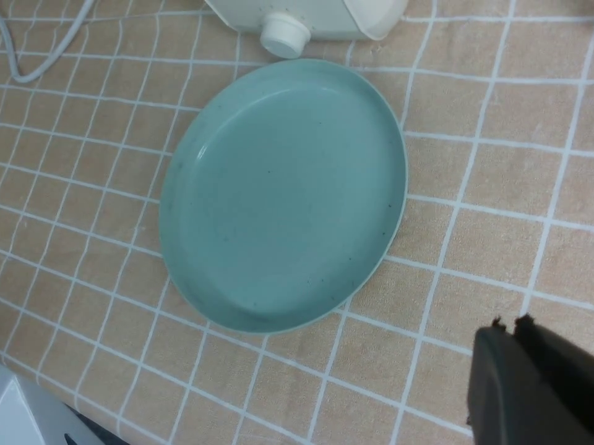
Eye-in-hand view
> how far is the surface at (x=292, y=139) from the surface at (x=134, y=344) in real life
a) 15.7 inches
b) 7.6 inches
b)
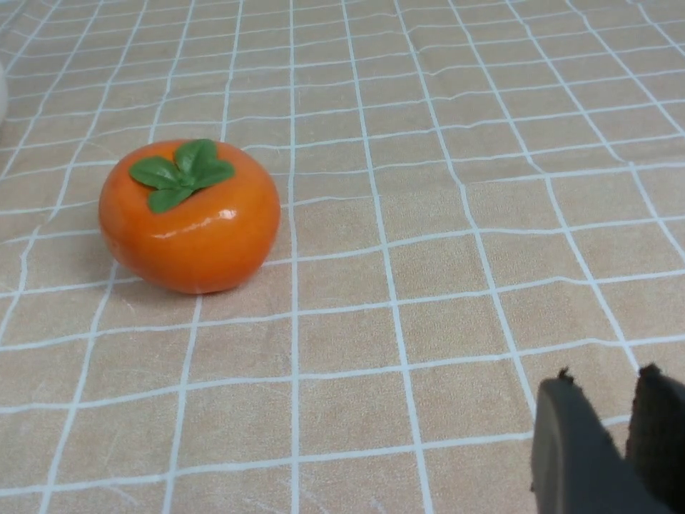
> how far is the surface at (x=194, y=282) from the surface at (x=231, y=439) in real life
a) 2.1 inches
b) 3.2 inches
b)
